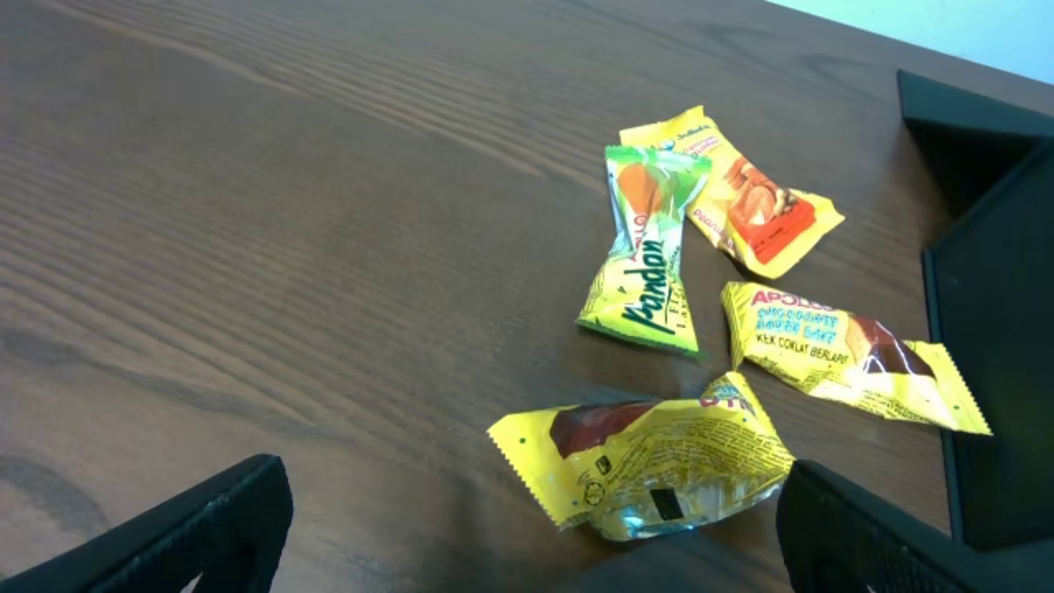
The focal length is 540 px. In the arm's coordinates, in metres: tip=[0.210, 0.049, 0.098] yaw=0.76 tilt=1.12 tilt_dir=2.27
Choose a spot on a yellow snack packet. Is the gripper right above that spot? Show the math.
Yellow snack packet: at (646, 468)
Going straight down, the gripper lands at: (482, 591)
Offset right in the picture ~ 0.051 m
Offset up in the picture ~ 0.034 m
Picture right, in the arm's axes = (cos(yaw), sin(yaw)) = (cos(0.76), sin(0.76)) = (0.725, 0.689)
Picture up, in the arm's axes = (-sin(yaw), cos(yaw)) = (-0.689, 0.725)
Move = offset right * picture right + offset up * picture up = 0.051 * (0.725, 0.689) + 0.034 * (-0.689, 0.725) = (0.014, 0.060) m
Goal = tip + move = (0.210, 0.049) + (0.014, 0.060) = (0.224, 0.109) m
Distance to move = sqrt(0.014**2 + 0.060**2) = 0.062 m
Lined up (within 0.02 m)? 0.062 >= 0.02, so no
